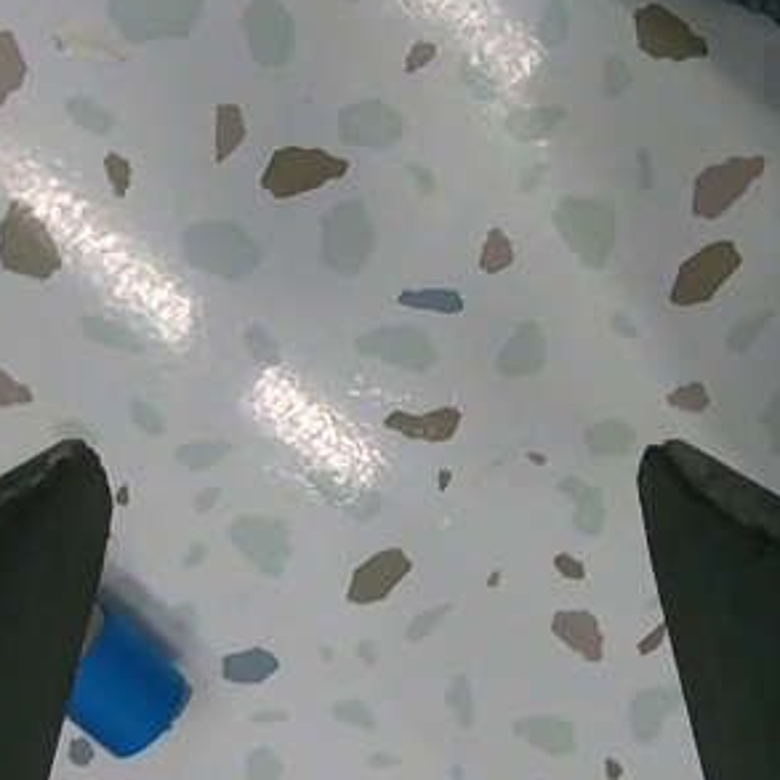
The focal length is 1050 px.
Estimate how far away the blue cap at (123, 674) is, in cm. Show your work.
Physical size ≈ 2.9 cm
Edges: (76, 722), (159, 639)
Size in the image = √((159 - 76)² + (722 - 639)²) = 117 px
Depth = focal length × physical size / size in the image = 1050 × 2.9 / 117 = 26.0 cm
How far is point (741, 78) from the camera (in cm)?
25.3
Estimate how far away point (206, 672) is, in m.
0.297
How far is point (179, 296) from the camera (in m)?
0.262
